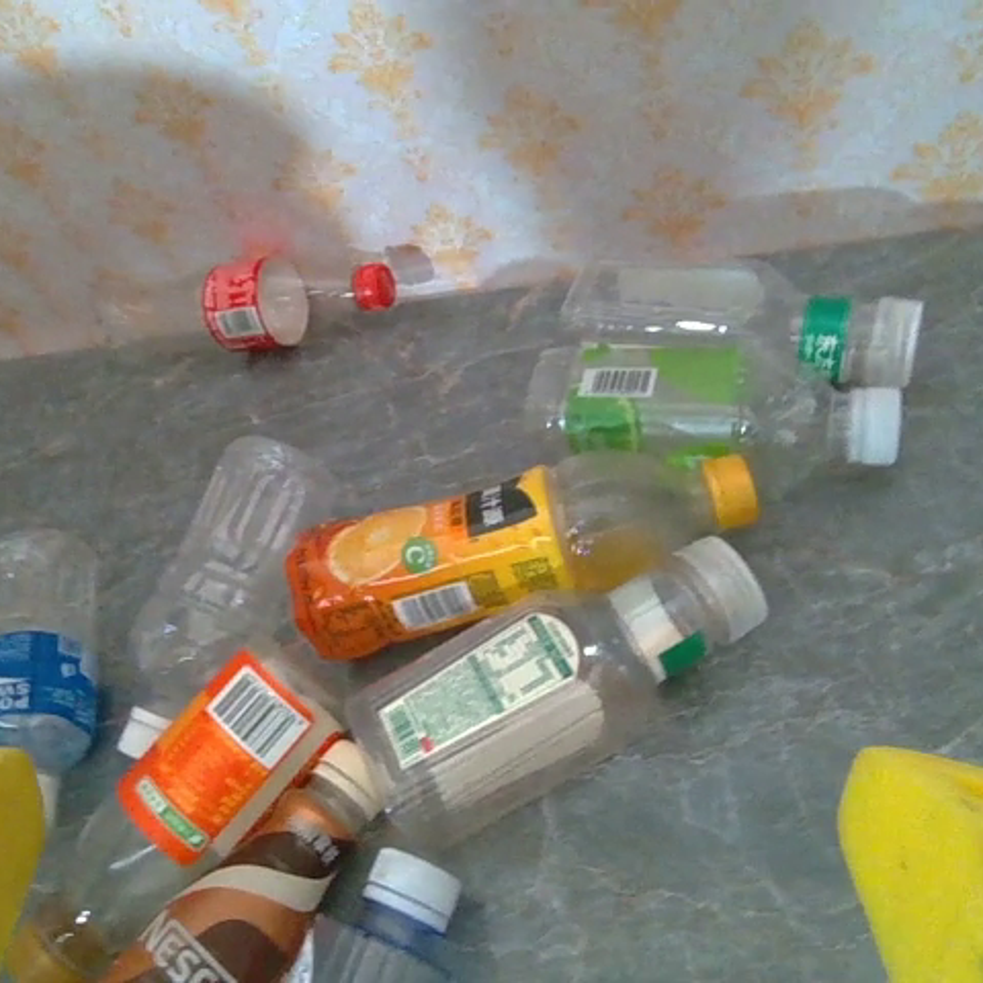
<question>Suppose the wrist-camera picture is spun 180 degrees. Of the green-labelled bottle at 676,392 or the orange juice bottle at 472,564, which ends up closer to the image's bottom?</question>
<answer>the green-labelled bottle</answer>
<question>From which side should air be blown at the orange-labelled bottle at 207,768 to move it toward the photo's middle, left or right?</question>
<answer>left</answer>
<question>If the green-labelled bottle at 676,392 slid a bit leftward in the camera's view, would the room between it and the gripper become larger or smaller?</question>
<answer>smaller</answer>
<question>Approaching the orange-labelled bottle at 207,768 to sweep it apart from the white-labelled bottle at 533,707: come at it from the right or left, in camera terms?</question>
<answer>right</answer>
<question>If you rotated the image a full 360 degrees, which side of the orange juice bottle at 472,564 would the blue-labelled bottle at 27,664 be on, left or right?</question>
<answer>left</answer>
